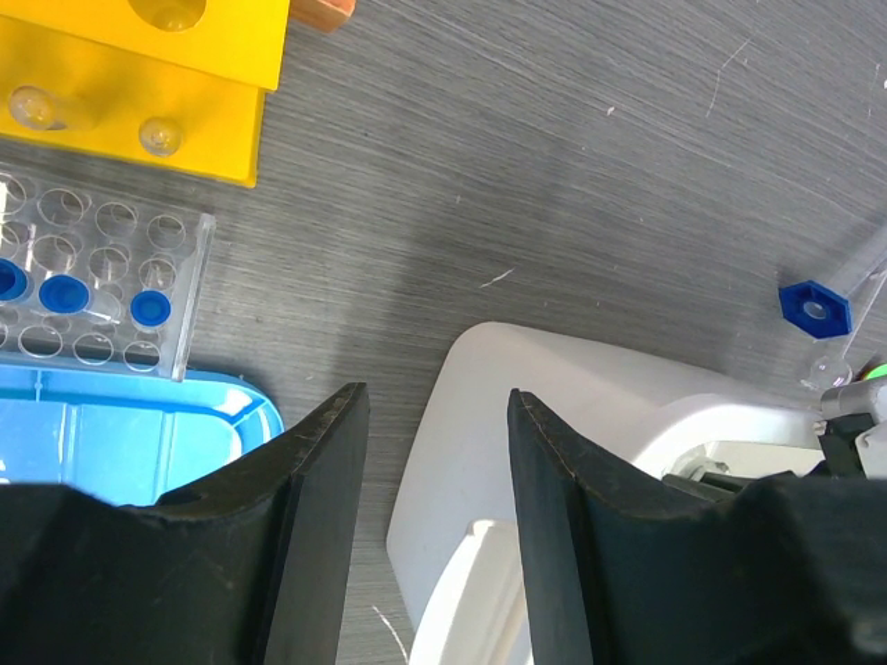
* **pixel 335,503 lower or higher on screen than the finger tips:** lower
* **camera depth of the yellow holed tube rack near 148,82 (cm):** 22.5
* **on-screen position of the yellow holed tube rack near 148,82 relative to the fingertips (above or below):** above
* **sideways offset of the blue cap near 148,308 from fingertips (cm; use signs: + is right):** -10.2
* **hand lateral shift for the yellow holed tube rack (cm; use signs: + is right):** -12.2
